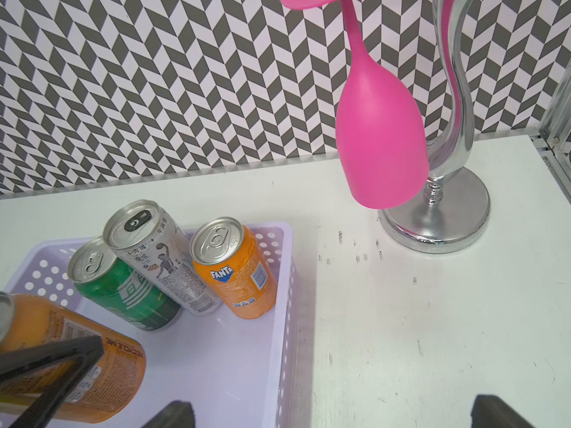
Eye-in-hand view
**What is the distance between the camera and the point at (3, 114)?
a) 311 millimetres
b) 535 millimetres**
b)

**From where the camera is, is the point at (18, 41) the more distant one compared to the point at (559, 20)?
a) No
b) Yes**
b)

**How far back from the lens is the point at (447, 153)?
a) 318 millimetres
b) 105 millimetres
c) 552 millimetres
d) 183 millimetres**
a)

**which of the point at (392, 244) and the point at (331, 175) does the camera see from farther away
a) the point at (392, 244)
b) the point at (331, 175)**
b)

**Would you say the point at (483, 304) sits under 550 millimetres away from the camera?
a) Yes
b) No**
a)

